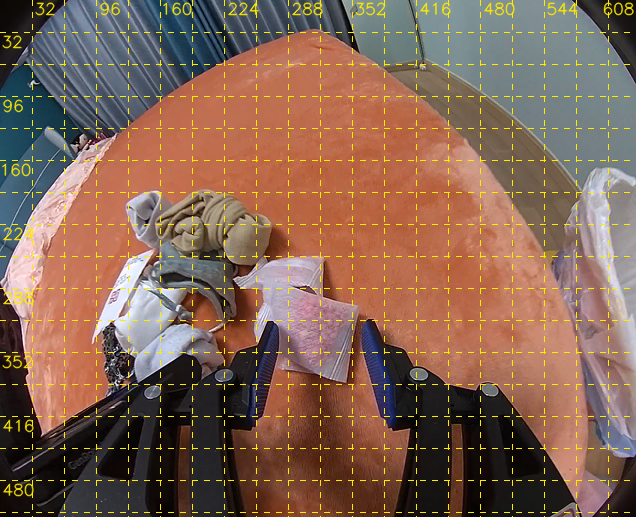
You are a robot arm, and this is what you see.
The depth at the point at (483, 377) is 10.0 cm.
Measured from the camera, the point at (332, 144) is 22.0 cm away.
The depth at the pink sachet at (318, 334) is 12.7 cm.
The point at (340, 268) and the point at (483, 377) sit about 11.0 cm from each other.
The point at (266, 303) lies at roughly 14.1 cm from the camera.
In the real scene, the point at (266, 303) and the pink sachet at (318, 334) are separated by 3.6 cm, point to point.
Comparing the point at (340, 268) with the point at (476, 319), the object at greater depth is the point at (340, 268).
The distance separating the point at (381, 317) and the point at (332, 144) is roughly 17.3 cm.
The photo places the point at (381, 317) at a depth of 13.4 cm.
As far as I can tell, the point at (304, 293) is 13.5 cm from the camera.
